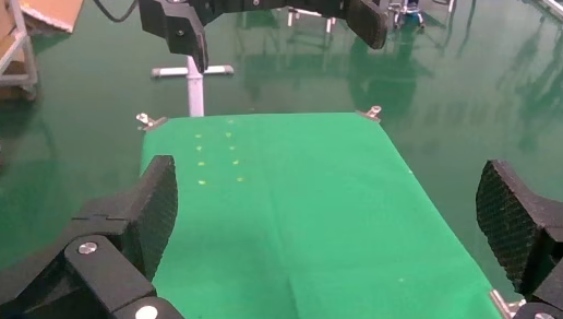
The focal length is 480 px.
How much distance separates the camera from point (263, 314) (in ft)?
2.436

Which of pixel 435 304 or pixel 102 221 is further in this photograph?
pixel 435 304

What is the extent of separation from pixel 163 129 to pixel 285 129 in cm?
30.7

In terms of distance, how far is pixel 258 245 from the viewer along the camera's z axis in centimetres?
86.2

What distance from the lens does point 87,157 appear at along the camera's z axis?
1998mm

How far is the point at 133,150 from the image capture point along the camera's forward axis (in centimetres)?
204.4

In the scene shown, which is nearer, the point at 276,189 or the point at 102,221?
the point at 102,221

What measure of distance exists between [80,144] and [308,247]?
1.543 m

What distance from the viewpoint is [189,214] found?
935 millimetres

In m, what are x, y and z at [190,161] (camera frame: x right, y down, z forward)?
(-0.204, 0.003, 1.083)

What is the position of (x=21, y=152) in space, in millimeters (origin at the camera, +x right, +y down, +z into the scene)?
(-1091, -31, 2033)

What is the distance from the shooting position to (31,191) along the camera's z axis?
1.828 m

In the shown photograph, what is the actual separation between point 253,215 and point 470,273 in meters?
0.405

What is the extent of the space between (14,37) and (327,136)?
5.400ft

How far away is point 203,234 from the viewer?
888mm

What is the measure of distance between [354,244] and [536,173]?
155.5 centimetres

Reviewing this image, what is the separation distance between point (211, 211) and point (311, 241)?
8.32 inches

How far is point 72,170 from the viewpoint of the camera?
1.926 metres

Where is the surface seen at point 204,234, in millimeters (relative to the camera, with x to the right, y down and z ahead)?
(-141, 137, 888)

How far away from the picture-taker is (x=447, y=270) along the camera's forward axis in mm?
799
